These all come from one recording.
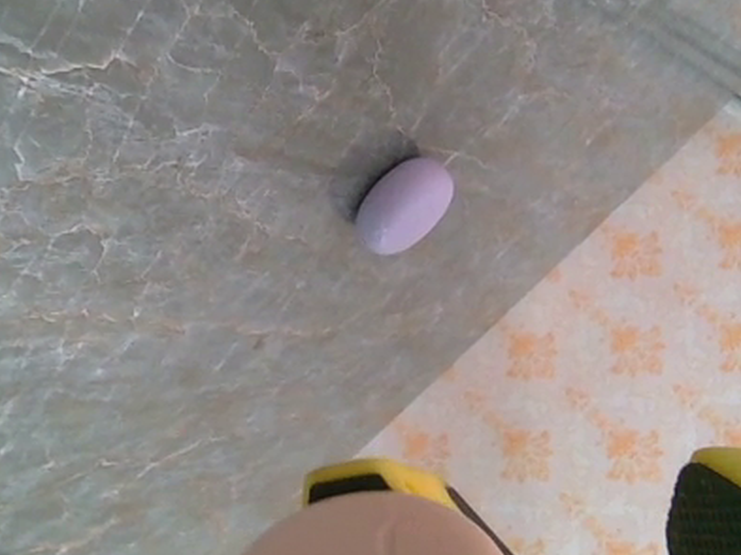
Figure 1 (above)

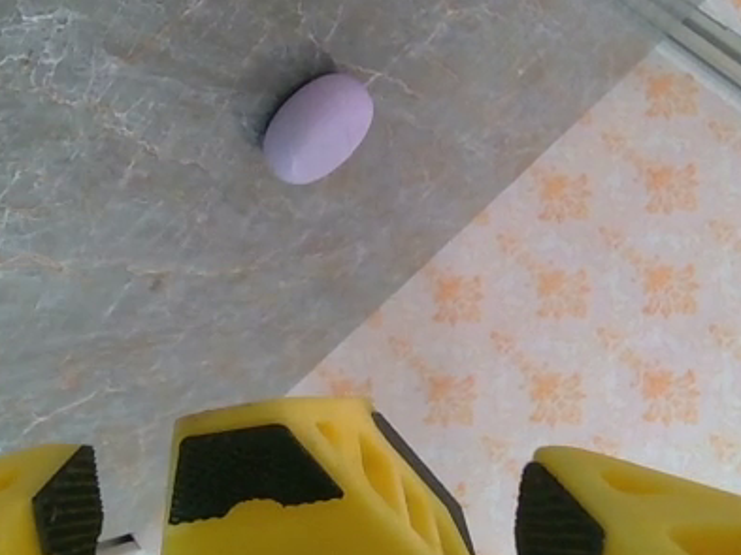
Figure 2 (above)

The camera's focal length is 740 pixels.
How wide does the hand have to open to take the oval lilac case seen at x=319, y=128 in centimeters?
My estimate is 4.9 centimeters.

